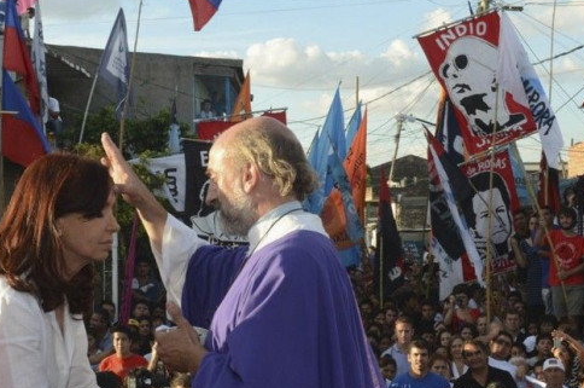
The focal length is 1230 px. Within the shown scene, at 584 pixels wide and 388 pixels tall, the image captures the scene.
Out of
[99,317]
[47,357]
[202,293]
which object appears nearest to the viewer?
[47,357]

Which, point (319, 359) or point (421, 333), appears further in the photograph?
point (421, 333)

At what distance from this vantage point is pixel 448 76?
1599 centimetres

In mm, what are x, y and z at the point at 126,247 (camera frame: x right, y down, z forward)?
(-2642, 845, 19539)

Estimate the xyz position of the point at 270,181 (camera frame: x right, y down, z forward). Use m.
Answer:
(-0.07, -0.04, 4.18)

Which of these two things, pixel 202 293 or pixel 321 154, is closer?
pixel 202 293

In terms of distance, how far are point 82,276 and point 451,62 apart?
12620mm

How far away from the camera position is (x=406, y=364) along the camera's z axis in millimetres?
12201

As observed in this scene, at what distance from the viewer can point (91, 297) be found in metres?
3.88

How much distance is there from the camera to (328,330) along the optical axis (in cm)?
382

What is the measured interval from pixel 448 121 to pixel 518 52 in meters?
2.11

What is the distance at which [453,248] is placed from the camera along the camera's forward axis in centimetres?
1612

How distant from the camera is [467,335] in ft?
42.6

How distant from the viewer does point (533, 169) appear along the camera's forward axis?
4780 centimetres

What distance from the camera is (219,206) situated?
172 inches

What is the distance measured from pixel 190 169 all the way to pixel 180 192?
797 mm

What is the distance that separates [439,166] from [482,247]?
1.19 metres

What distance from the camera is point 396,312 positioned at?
1561 cm

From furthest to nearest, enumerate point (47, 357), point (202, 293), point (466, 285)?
point (466, 285)
point (202, 293)
point (47, 357)

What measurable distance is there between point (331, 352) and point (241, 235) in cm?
73

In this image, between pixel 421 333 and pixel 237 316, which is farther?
pixel 421 333

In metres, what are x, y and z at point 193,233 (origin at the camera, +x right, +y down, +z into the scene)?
(-0.40, 0.16, 5.02)

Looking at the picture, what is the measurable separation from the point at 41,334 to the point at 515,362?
29.1 feet
